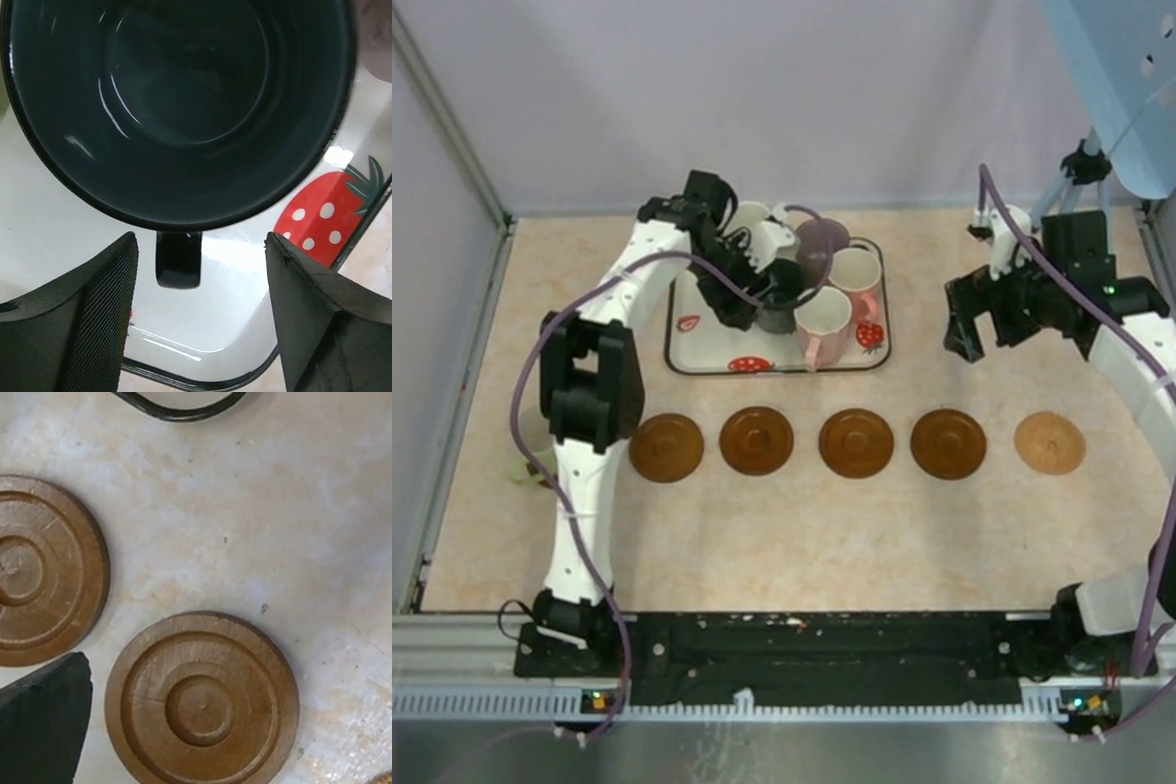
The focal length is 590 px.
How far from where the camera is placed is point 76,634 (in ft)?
1.127

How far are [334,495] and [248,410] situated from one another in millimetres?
68

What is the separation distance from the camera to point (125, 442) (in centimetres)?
34.0

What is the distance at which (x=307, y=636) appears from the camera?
32.3 centimetres

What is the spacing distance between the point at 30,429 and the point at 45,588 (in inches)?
3.64

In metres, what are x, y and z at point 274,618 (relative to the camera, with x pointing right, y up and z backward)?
(0.045, -0.017, -0.327)

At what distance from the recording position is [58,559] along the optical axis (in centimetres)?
34.5

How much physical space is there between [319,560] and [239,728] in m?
0.103

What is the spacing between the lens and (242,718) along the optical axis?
0.325 metres

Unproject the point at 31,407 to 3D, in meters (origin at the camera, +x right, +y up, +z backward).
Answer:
(-0.093, 0.104, -0.351)

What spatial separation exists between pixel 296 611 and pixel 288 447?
9.1 cm

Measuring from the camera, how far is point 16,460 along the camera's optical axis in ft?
1.166

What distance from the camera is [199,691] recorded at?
0.333 meters

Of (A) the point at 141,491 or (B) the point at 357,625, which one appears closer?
(B) the point at 357,625

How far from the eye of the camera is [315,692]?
0.324 metres

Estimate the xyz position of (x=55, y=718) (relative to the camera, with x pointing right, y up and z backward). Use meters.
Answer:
(-0.029, -0.027, -0.127)

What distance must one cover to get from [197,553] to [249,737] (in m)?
0.107

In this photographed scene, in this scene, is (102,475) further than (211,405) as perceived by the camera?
Yes

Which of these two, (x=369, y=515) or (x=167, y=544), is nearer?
(x=369, y=515)

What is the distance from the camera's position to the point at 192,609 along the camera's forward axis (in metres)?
0.337
